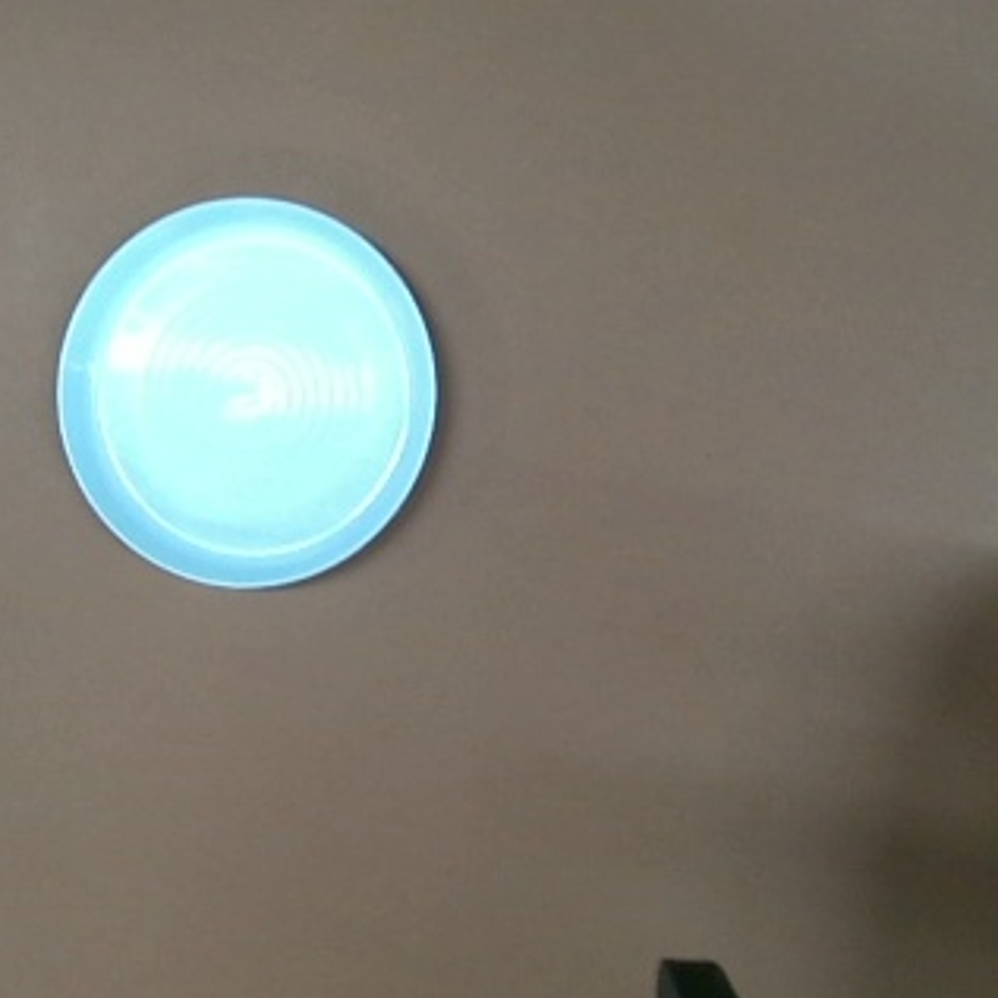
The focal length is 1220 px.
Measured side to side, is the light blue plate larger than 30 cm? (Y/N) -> N
